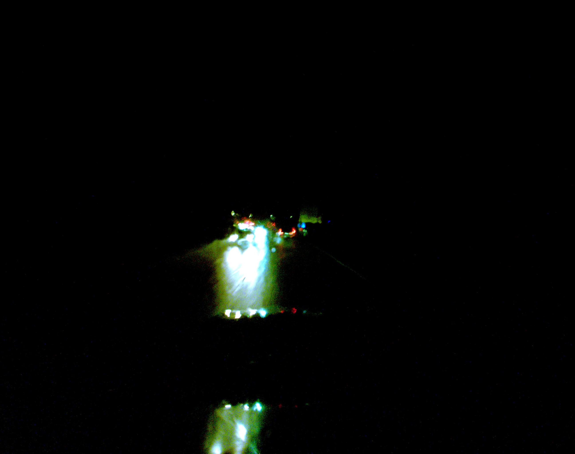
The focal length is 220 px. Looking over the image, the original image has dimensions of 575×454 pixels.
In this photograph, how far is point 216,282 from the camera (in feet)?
19.7

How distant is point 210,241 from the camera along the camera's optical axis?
916 inches

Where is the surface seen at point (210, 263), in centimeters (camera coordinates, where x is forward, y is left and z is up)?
(916, 344, -160)

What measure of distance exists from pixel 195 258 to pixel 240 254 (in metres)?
2.26

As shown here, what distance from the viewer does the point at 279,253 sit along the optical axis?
12.3 m

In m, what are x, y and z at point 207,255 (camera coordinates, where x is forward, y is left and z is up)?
(11.72, 4.56, -1.62)

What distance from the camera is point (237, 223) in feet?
99.6

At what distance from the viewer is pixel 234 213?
3053cm

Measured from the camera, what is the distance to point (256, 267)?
8089 mm

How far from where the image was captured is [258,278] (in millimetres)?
6341

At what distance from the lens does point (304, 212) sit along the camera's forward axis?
40.9 m

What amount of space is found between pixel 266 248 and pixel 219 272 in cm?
791

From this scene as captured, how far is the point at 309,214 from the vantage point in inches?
1612

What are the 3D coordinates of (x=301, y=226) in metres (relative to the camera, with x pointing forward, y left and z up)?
(40.86, -1.82, -0.21)
